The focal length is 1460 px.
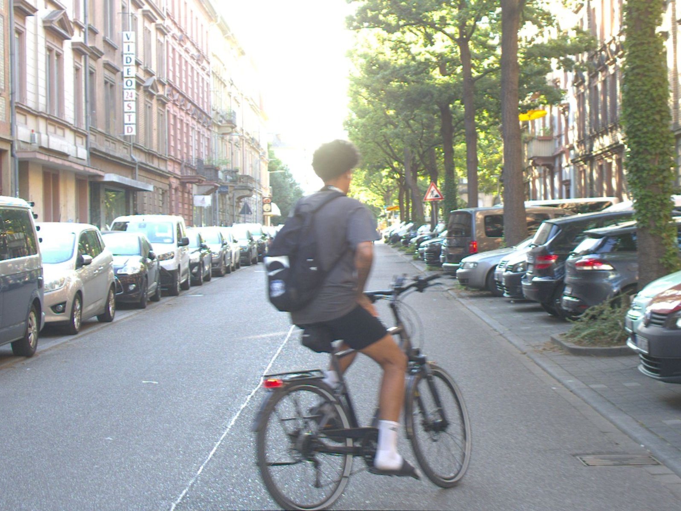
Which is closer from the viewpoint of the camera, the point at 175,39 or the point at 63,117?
the point at 63,117

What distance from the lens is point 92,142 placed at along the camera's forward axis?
4914 centimetres

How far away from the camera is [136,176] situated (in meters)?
53.3

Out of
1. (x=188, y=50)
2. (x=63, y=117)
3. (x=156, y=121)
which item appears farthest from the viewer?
(x=188, y=50)

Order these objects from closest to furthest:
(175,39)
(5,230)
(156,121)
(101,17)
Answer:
(5,230)
(101,17)
(156,121)
(175,39)

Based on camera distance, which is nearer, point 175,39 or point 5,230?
point 5,230

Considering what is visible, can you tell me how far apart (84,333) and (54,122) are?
2351cm

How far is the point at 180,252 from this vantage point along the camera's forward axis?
3232 cm

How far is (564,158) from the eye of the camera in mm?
77785

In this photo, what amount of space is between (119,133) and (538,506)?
157ft

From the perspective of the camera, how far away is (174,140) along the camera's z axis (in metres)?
71.1

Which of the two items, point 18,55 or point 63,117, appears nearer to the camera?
point 18,55

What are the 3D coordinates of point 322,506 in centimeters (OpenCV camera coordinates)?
(-9, 127, 744)

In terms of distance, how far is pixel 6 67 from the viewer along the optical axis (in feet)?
126

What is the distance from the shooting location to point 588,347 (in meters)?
16.3

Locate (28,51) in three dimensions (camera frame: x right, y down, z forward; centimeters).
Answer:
(-880, -573, 4107)

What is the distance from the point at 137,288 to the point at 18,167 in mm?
13345

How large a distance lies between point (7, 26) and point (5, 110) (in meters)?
2.31

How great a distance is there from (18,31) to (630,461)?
32689 mm

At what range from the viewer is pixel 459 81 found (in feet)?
167

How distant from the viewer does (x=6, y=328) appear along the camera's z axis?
15870 millimetres

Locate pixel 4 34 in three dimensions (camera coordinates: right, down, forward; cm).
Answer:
(-886, -579, 3838)

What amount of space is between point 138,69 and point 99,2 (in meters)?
6.97
